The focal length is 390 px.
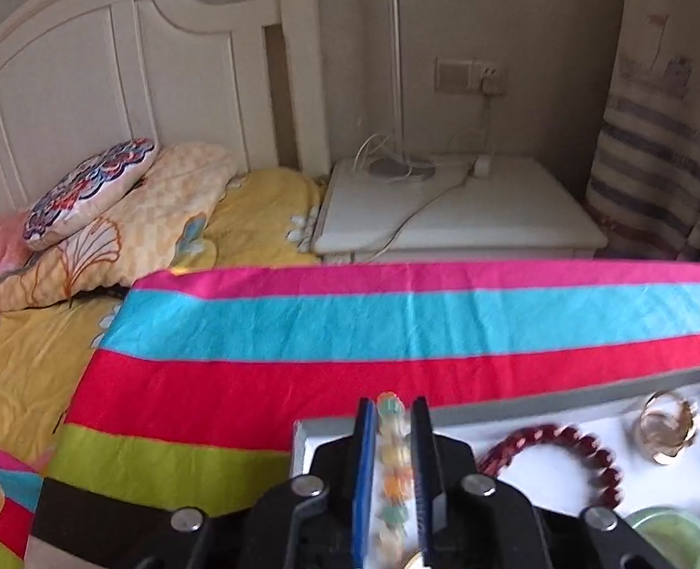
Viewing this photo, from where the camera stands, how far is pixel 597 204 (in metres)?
0.677

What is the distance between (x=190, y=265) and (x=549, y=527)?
697 mm

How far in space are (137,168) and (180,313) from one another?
1.951 feet

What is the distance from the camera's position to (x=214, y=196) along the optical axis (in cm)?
78.6

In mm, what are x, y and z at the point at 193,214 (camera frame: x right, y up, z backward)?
(-304, 138, -716)

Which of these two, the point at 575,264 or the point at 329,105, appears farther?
the point at 329,105

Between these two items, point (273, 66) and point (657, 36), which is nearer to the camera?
point (657, 36)

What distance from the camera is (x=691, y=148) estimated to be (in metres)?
0.496

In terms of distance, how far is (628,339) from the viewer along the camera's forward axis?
23.6 centimetres

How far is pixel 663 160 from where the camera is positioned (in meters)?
0.542

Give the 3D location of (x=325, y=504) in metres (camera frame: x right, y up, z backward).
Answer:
(-0.006, -0.046, -0.073)

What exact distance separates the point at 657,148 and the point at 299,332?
719 millimetres

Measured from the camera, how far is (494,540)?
2.21 inches

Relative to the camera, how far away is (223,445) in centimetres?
20.7

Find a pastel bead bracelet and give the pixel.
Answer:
(395,469)

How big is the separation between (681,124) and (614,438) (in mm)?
683

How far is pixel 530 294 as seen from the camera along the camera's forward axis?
28.3cm

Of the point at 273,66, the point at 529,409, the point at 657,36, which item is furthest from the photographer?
the point at 273,66
